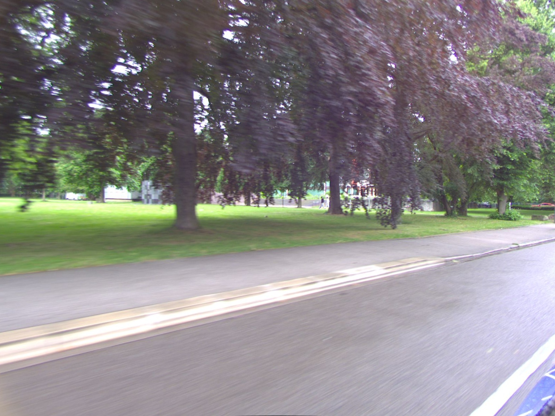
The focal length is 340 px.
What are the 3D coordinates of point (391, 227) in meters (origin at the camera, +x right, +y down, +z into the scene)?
(5.58, 0.91, 16.82)

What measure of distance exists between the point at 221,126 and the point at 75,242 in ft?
18.6

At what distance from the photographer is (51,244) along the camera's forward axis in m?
9.14

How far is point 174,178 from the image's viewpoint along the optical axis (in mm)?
11866

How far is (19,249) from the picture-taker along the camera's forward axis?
26.7 ft

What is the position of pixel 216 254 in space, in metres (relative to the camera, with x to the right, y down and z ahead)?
(-1.42, 1.04, 8.08)

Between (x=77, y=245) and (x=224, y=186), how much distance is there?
1328 cm

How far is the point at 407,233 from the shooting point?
47.1 ft

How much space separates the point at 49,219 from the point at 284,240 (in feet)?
42.9

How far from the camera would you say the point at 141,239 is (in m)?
10.1

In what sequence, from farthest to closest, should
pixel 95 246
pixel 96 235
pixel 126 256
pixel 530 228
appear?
pixel 530 228 → pixel 96 235 → pixel 95 246 → pixel 126 256

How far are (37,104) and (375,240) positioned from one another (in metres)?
10.2

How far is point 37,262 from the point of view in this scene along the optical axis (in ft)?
21.3

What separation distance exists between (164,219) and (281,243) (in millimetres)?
9969

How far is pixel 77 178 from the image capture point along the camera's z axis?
46.9 m

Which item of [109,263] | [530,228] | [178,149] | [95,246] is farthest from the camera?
[530,228]

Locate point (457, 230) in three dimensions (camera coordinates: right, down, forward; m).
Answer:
(8.83, 1.04, 16.84)

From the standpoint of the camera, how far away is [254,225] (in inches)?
613

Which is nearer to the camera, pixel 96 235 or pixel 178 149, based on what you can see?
pixel 96 235

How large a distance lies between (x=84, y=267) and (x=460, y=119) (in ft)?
34.9

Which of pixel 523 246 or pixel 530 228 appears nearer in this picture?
pixel 523 246

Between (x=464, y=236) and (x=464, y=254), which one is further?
(x=464, y=236)

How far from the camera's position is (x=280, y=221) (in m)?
18.8
